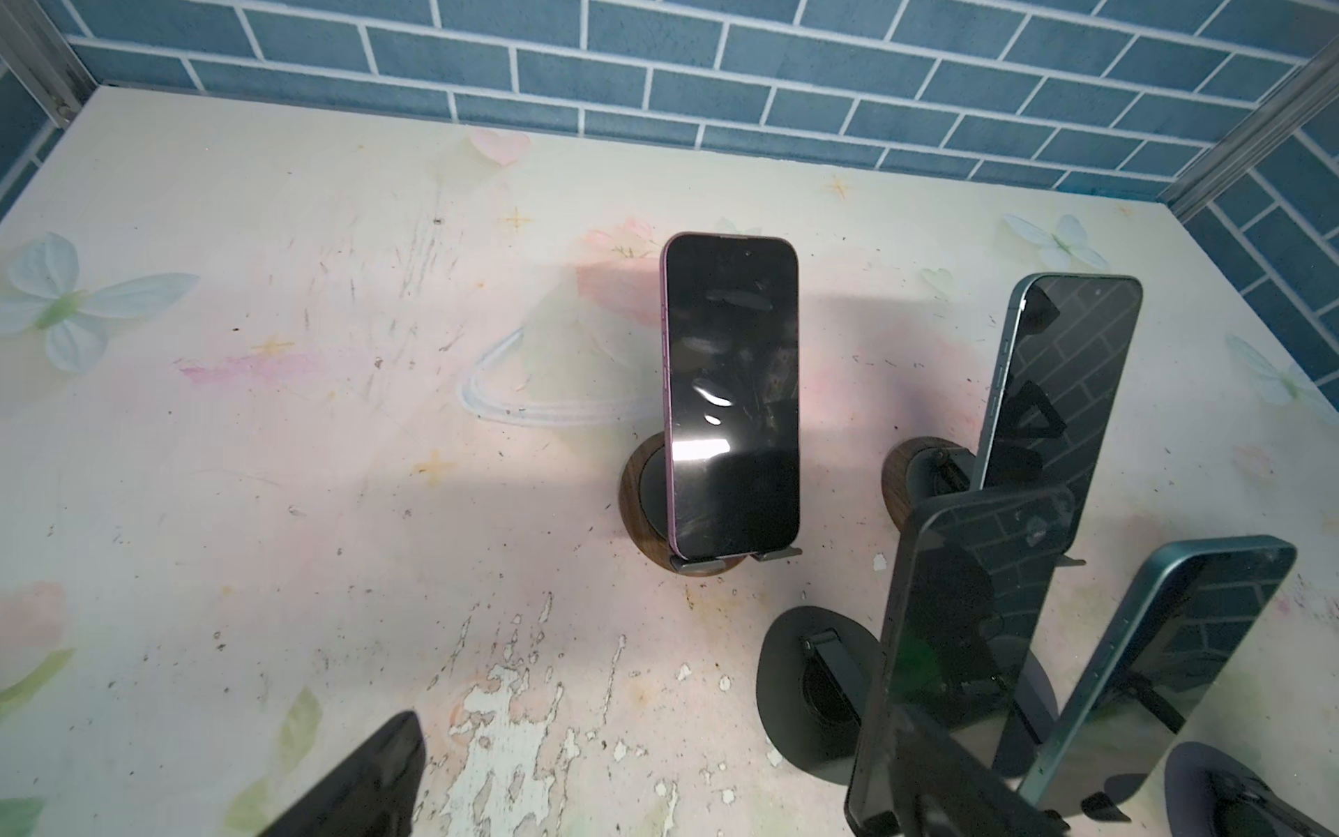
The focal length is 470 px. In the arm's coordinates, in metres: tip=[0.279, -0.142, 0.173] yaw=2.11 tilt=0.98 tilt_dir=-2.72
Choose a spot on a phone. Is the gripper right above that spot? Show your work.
Phone: pixel (727, 277)
Going straight down, the gripper lands at: (586, 734)
Offset right in the image ~ 0.048 m
Offset up in the image ~ 0.179 m
Image right, in the arm's axes = (cos(yaw), sin(yaw)) = (cos(2.11), sin(2.11)) = (-0.513, 0.858)
Image up, in the arm's axes = (-sin(yaw), cos(yaw)) = (-0.858, -0.513)
Move = offset right * image right + offset up * image up = 0.048 * (-0.513, 0.858) + 0.179 * (-0.858, -0.513) = (-0.178, -0.051) m
New position = tip + move = (0.279, -0.142) + (-0.178, -0.051) = (0.101, -0.193) m
Distance to move = sqrt((-0.178)**2 + (-0.051)**2) = 0.185 m
Lined up (within 0.02 m)? 0.185 >= 0.02, so no
